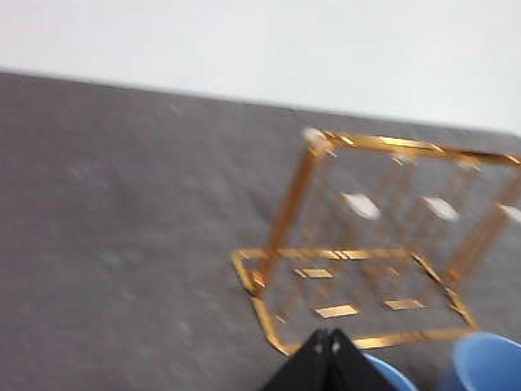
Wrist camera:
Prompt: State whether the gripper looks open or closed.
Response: The dark gripper tips at the bottom edge appear to be together, so it looks closed.

Prompt: State the lateral offset of the rack near <422, 148> with respect to the gripper tips.
Response: right: 0.080 metres

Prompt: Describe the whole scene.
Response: A gold-coloured wire rack with pale-tipped arms stands on a dark grey surface, with a white area behind it. Two blue round-rimmed objects, which look like cups or bowls, are partly visible at the lower right. The dark tips of the gripper show at the bottom edge, and the image is somewhat blurry.

